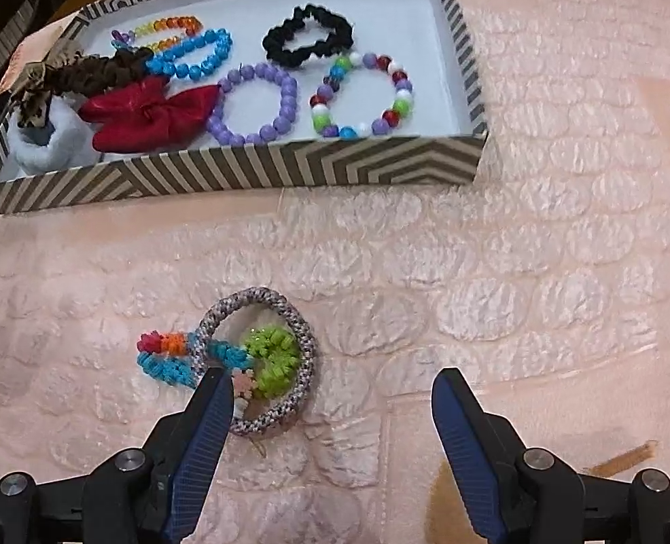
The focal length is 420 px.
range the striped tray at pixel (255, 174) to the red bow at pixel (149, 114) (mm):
90
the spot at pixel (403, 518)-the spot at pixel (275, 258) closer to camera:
spot at pixel (403, 518)
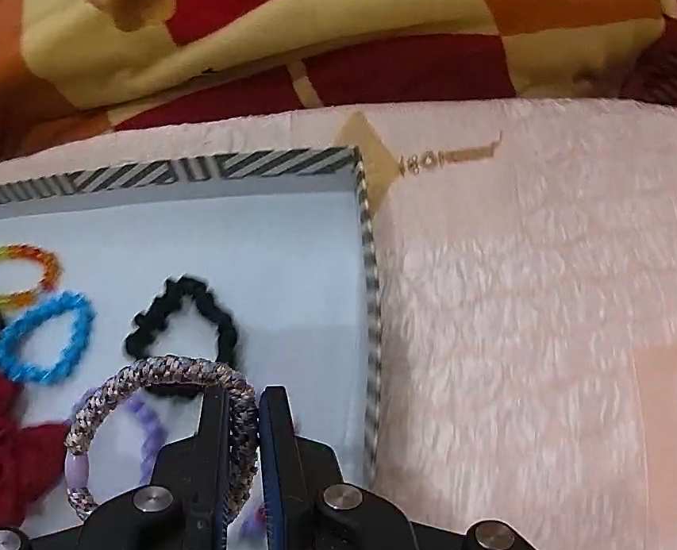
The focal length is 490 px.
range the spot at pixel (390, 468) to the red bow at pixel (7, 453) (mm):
189
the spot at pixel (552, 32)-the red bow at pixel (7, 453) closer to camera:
red bow at pixel (7, 453)
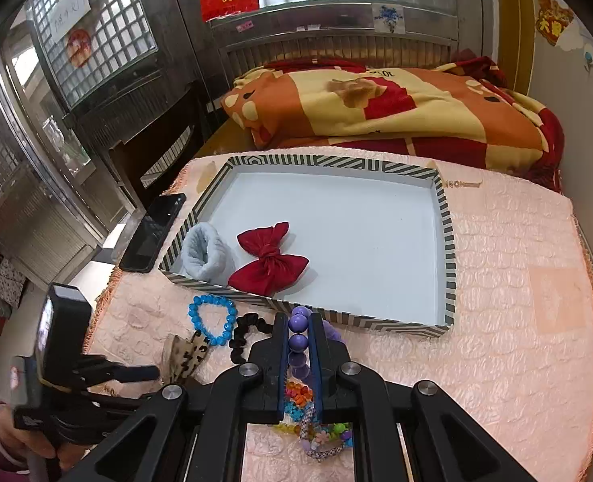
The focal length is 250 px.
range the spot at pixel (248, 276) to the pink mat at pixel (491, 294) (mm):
279
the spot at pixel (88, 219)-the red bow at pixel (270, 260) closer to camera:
red bow at pixel (270, 260)
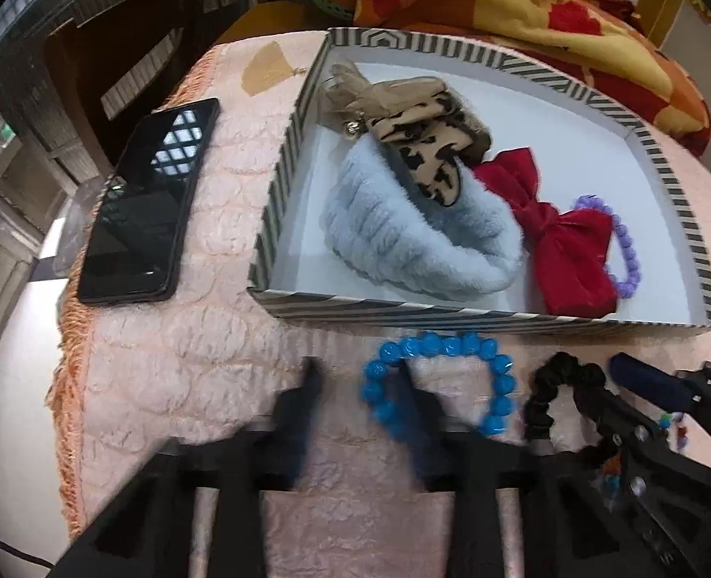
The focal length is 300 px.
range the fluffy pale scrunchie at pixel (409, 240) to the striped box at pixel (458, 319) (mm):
35
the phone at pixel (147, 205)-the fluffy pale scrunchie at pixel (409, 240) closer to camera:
fluffy pale scrunchie
